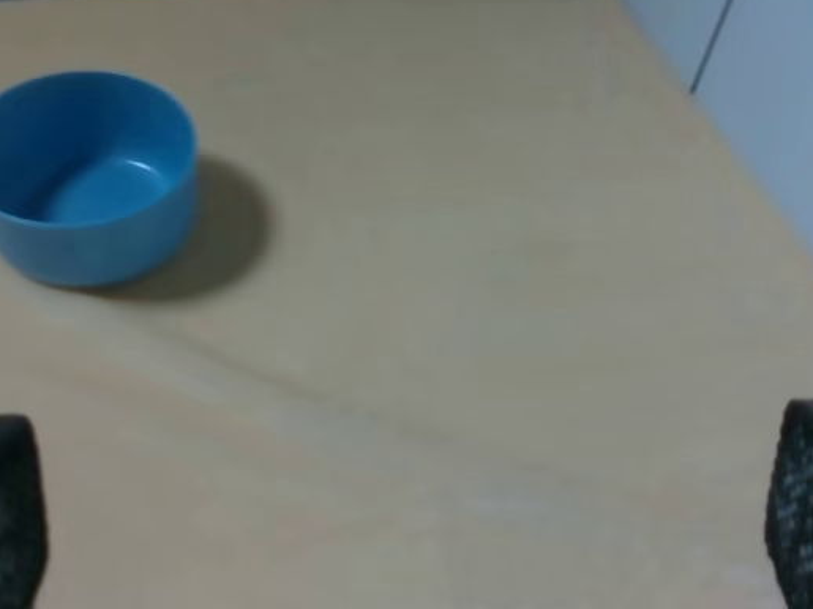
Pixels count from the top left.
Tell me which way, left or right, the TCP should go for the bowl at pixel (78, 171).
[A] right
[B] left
[B]
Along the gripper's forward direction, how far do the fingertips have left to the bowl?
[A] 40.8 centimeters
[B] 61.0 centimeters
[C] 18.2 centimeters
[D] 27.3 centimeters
[A]
